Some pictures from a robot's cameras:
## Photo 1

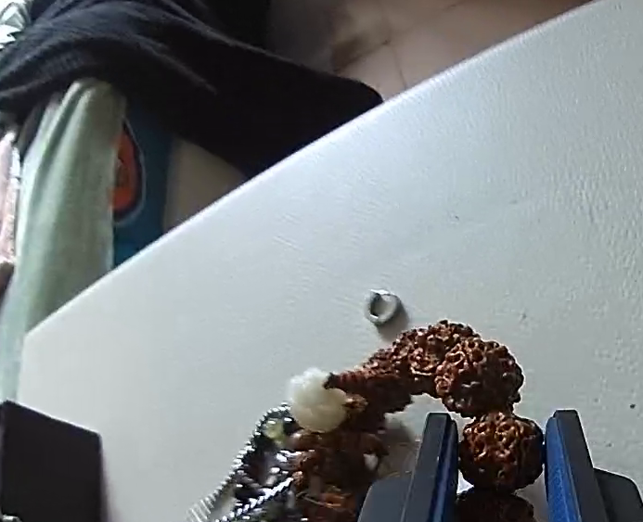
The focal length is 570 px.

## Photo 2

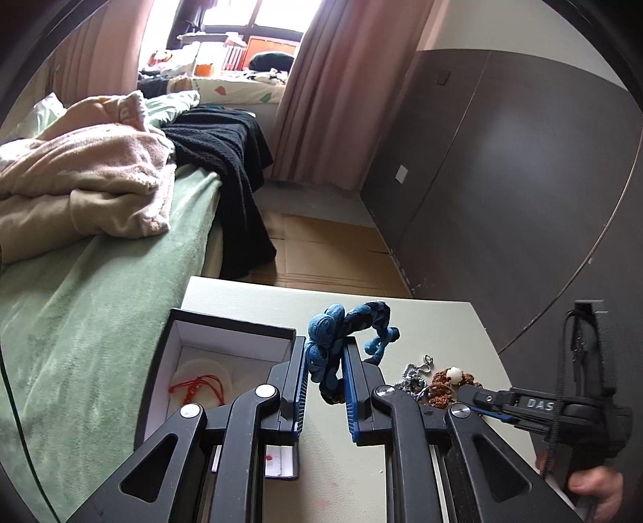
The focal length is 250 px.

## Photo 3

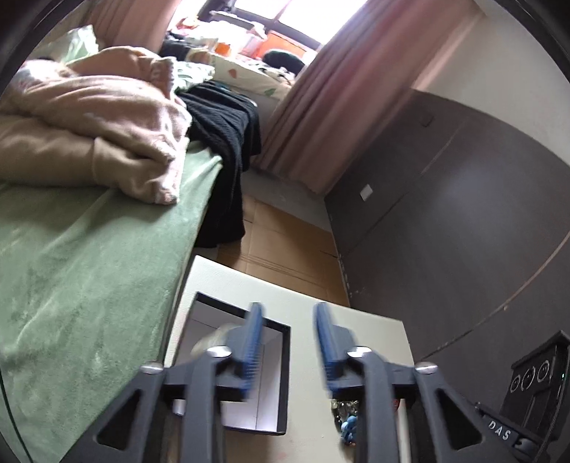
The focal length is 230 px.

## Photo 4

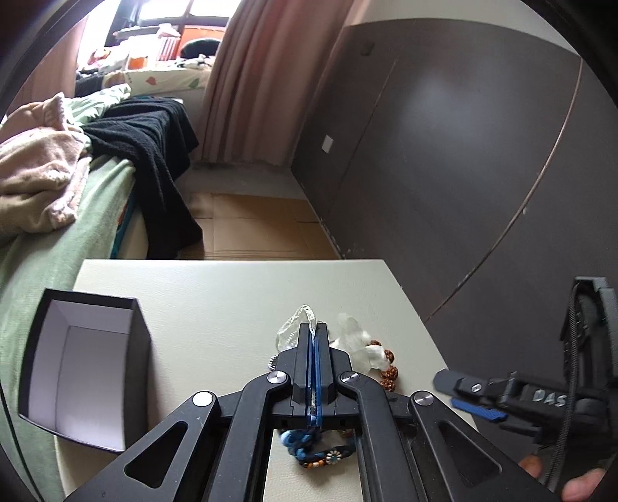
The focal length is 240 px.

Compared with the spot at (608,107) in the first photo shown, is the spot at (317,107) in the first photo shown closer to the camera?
nope
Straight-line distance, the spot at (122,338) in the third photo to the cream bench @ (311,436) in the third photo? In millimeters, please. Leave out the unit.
233
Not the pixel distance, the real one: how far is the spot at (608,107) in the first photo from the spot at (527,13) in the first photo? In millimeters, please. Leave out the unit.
793
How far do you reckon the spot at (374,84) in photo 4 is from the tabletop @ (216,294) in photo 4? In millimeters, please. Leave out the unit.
1068
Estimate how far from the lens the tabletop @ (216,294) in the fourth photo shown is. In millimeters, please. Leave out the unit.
235
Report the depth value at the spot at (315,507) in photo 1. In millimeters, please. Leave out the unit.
137
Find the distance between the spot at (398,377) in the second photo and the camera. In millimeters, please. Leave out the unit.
245
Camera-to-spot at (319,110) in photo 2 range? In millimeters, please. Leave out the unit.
1164
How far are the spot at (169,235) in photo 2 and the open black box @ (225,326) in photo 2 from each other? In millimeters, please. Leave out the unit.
221
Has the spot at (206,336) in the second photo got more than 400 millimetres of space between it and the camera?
nope
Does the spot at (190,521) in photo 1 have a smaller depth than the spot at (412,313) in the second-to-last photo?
yep
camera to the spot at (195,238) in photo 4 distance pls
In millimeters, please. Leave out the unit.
807
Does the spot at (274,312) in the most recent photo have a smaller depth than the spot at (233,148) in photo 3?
yep
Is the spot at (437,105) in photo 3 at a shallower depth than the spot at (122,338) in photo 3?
nope
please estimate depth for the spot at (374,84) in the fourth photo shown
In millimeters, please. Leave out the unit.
786
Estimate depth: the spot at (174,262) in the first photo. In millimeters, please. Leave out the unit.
291
